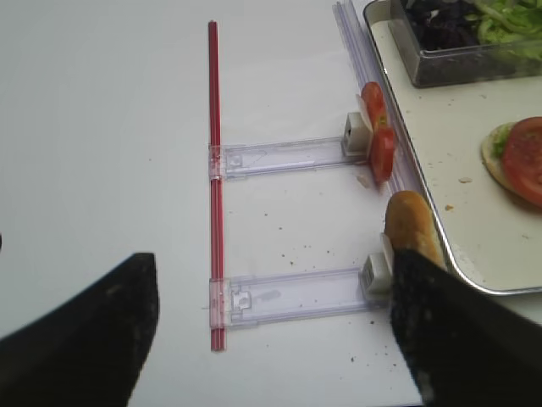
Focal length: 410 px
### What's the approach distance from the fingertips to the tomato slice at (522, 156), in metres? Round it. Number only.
0.24

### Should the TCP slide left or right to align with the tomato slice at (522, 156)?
right

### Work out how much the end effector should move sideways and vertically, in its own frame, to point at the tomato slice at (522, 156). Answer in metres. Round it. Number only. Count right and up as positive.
(0.21, -0.04)

